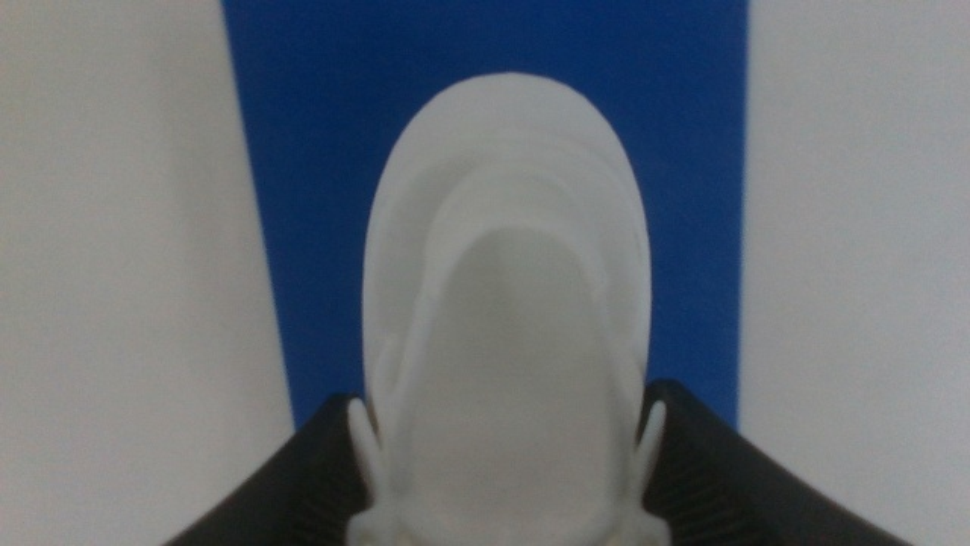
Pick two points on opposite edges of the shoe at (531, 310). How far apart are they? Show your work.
Actual span ≈ 6.8 cm
Endpoints: (362, 310), (649, 310)
Apparent span = 649 − 362 = 287 px
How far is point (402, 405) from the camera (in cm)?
14.3
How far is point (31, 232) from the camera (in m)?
0.17
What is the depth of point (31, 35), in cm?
15.8
